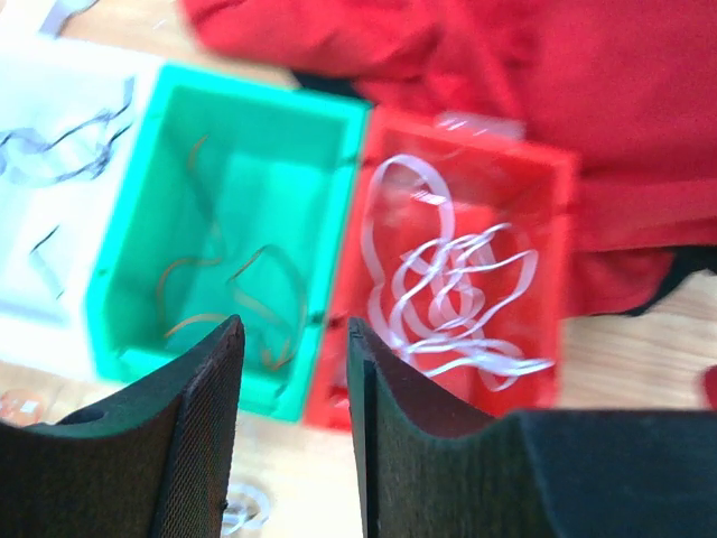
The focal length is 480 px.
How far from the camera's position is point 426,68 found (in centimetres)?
33.3

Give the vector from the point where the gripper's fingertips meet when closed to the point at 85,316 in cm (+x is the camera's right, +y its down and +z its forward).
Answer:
(-12.1, 0.6, 8.8)

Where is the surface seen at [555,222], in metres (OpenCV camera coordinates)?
(0.105, -0.025, 0.269)

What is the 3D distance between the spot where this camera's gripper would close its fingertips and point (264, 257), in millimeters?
182

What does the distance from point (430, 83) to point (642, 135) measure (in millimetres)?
140

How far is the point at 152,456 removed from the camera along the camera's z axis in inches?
2.47

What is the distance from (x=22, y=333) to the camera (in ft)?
0.840

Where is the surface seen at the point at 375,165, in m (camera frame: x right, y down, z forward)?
(0.009, -0.056, 0.264)

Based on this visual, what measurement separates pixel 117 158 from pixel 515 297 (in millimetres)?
238

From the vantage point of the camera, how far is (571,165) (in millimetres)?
277

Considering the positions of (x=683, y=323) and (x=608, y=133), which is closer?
(x=608, y=133)

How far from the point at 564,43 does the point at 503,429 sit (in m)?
0.306

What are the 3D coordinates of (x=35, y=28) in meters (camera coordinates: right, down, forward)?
(-0.231, -0.172, 0.321)

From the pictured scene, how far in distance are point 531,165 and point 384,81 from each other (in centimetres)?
12.5

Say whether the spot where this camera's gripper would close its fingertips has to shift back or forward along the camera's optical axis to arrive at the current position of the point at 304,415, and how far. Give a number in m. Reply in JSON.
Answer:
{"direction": "forward", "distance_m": 0.120}

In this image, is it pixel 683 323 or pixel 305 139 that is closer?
pixel 305 139

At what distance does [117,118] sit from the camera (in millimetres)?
301

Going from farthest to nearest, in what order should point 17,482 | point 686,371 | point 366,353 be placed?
point 686,371
point 366,353
point 17,482

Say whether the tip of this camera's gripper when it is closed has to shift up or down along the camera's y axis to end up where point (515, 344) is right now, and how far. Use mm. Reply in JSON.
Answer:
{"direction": "down", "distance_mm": 23}

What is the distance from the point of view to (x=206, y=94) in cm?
26.8

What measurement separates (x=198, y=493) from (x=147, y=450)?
3.3cm

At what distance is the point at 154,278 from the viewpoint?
297 mm

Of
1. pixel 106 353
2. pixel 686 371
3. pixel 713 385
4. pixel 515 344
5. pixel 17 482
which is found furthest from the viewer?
pixel 686 371

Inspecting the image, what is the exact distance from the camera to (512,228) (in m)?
0.323

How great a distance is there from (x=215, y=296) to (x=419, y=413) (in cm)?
25.8

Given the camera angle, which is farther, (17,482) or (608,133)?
(608,133)

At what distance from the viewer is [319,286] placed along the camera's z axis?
0.246 metres
